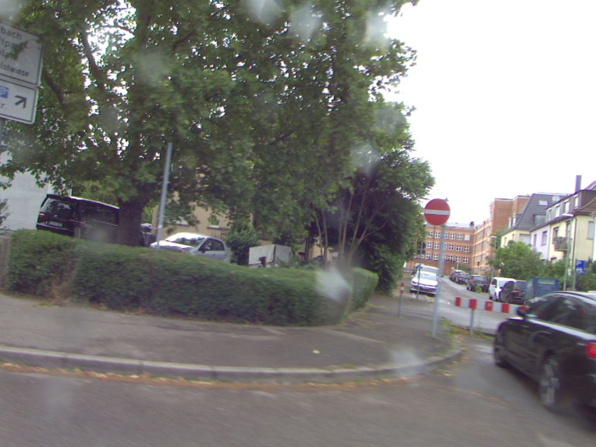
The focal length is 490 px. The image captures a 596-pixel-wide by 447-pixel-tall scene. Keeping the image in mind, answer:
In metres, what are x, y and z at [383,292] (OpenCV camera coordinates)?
(4.34, 3.42, 25.74)

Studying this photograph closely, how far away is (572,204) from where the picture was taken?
51.7m

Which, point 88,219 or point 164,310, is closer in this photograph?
point 164,310

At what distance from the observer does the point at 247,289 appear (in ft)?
27.4

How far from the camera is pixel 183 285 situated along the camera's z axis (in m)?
7.84

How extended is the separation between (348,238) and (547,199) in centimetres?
5770

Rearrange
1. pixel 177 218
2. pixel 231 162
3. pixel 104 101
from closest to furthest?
pixel 104 101 < pixel 177 218 < pixel 231 162

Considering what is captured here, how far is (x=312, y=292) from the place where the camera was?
916 cm

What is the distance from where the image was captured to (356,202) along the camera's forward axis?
90.3ft

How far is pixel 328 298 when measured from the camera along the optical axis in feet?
31.7

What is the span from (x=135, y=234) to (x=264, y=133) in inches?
201

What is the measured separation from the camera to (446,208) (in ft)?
36.0

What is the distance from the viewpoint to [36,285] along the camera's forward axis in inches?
304

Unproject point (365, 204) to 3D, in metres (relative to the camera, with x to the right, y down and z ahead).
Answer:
(3.62, -1.01, 27.41)

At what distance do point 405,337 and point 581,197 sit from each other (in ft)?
151

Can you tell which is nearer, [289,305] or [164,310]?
[164,310]

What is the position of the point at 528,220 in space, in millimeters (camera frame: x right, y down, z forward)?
(31614, -402, 71726)

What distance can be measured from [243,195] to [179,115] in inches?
115

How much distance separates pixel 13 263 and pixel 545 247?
5762 cm

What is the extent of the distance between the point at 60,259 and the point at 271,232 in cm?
608

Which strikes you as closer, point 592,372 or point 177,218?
point 592,372

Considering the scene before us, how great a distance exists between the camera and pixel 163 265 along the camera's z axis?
7.73 metres

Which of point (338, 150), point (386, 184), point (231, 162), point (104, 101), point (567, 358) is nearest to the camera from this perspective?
point (567, 358)
